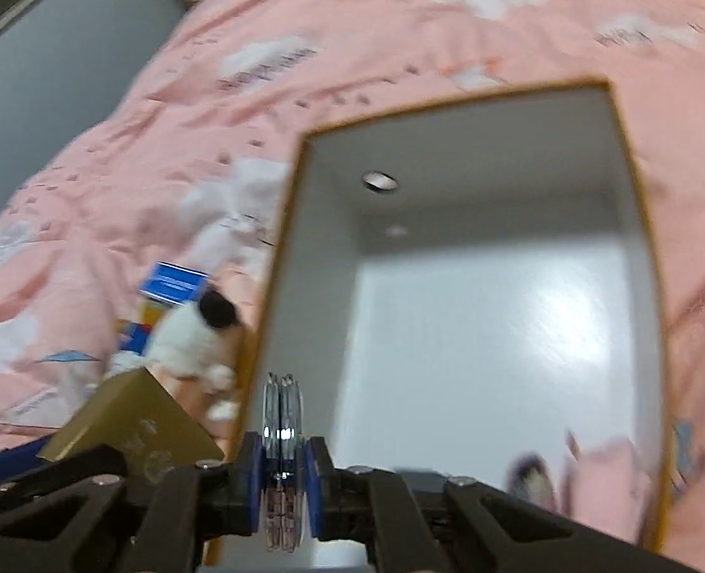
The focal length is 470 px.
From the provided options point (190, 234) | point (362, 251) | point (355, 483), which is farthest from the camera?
point (190, 234)

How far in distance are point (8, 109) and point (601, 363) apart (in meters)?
1.741

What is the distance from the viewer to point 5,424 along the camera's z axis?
1.086 feet

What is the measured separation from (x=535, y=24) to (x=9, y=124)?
5.119 ft

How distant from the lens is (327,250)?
358 mm

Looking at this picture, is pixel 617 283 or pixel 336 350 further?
pixel 336 350

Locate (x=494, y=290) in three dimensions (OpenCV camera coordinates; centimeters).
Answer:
(10.4, 0.1, 33.7)

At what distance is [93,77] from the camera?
4.986ft

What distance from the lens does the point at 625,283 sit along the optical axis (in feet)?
0.951

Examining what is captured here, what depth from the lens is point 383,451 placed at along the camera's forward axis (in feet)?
1.038

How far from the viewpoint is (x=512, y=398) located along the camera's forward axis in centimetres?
29.4

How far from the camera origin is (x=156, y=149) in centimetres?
59.6

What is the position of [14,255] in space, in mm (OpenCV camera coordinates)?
(-465, -56, 542)

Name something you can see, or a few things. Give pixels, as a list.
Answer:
- clear round case (282, 457)

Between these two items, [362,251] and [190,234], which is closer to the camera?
[362,251]

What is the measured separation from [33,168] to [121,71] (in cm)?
57.9

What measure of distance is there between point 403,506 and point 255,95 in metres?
0.634

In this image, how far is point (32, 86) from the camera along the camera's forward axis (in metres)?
1.292
